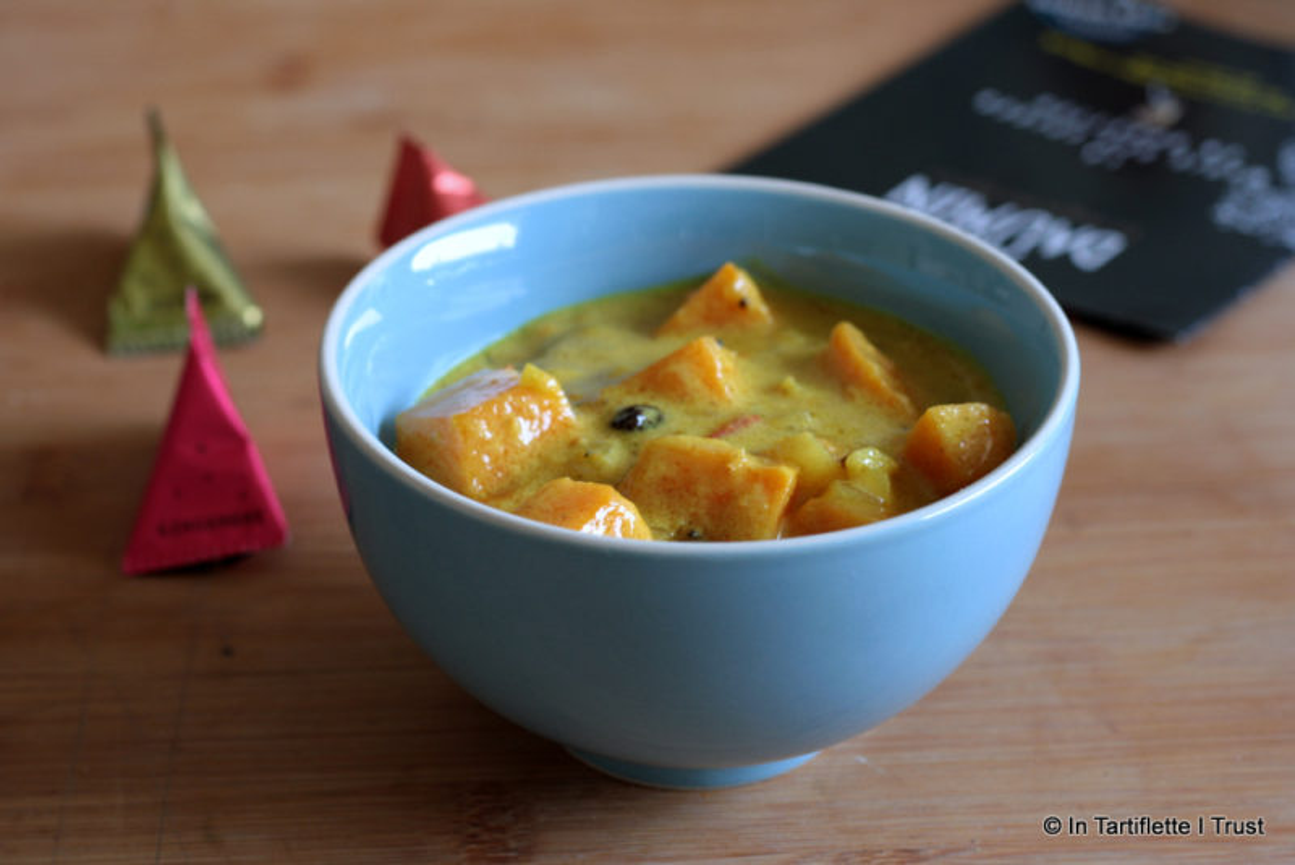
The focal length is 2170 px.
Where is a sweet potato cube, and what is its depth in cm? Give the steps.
Location: (483, 430)
Opposite edges: (400, 457), (567, 400)
Apparent size = sqrt((567 - 400)^2 + (457 - 400)^2) = 176 px
Actual size ≈ 3.3 cm
Depth = focal length * actual size / apparent size = 2170 * 3.3 / 176 = 40.7 cm
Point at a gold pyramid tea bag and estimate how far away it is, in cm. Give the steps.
Location: (175, 269)
Opposite edges: (156, 114), (182, 344)
Apparent size = sqrt((182 - 156)^2 + (344 - 114)^2) = 231 px
Actual size ≈ 5.9 cm
Depth = focal length * actual size / apparent size = 2170 * 5.9 / 231 = 55.4 cm
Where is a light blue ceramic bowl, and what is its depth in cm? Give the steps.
Location: (688, 605)
Opposite edges: (332, 449), (1044, 520)
Apparent size = sqrt((1044 - 332)^2 + (520 - 449)^2) = 716 px
Actual size ≈ 12.3 cm
Depth = focal length * actual size / apparent size = 2170 * 12.3 / 716 = 37.3 cm
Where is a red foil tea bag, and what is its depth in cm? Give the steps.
Location: (203, 473)
Opposite edges: (196, 292), (199, 561)
Apparent size = sqrt((199 - 196)^2 + (561 - 292)^2) = 269 px
Actual size ≈ 5.8 cm
Depth = focal length * actual size / apparent size = 2170 * 5.8 / 269 = 46.8 cm
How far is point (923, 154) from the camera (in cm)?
62.8
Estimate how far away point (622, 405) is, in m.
0.419
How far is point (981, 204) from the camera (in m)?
0.599
